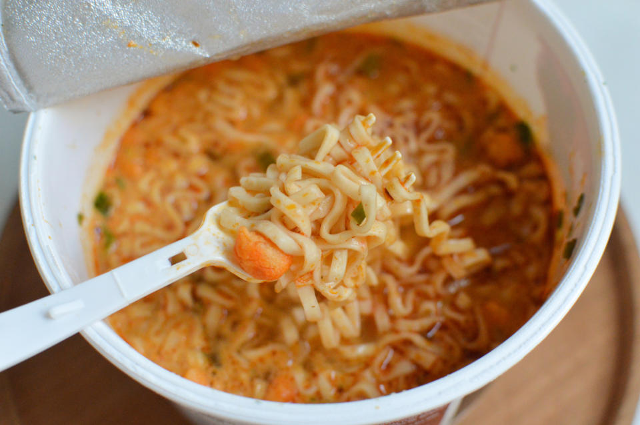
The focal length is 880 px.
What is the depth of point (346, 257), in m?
0.17
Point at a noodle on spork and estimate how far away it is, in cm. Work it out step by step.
Location: (334, 222)
Opposite edges: (222, 226), (486, 250)
Size in pixels = sqrt((486 - 222)^2 + (250 - 226)^2) = 265 px
Actual size: about 5.1 cm
Depth = focal length * actual size / size in pixels = 880 * 5.1 / 265 = 16.9 cm
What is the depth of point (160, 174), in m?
0.21
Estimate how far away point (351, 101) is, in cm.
22.0
